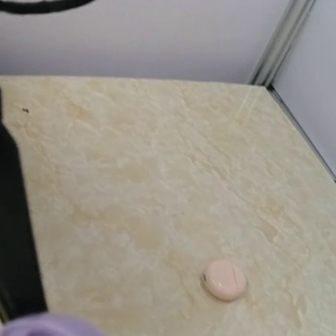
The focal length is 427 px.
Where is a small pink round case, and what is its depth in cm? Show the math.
Position in the image: (224, 279)
Endpoints: (224, 260), (224, 301)
Size in pixels = 301 - 260 = 41 px
Actual size ≈ 4.8 cm
Distance from the camera = focal length * actual size / size in pixels = 427 * 4.8 / 41 = 50.0 cm
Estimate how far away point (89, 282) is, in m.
0.44
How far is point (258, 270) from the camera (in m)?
0.50
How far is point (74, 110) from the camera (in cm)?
62.4
